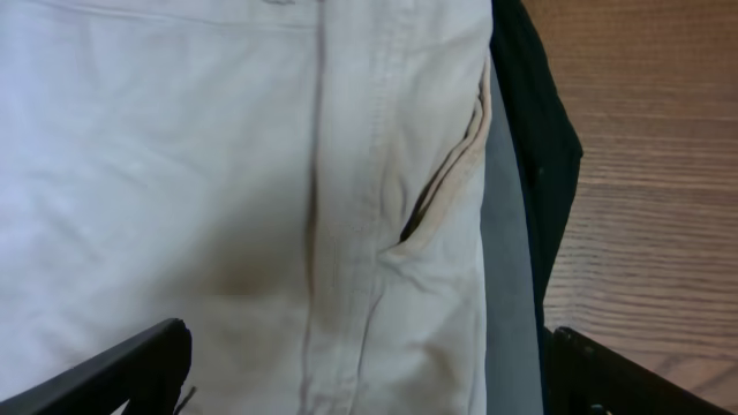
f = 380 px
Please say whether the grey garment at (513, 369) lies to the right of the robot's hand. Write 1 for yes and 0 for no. 1
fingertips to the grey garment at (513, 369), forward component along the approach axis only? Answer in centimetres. 4.3
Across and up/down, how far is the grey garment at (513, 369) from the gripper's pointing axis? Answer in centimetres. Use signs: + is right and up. 6.2, -6.0
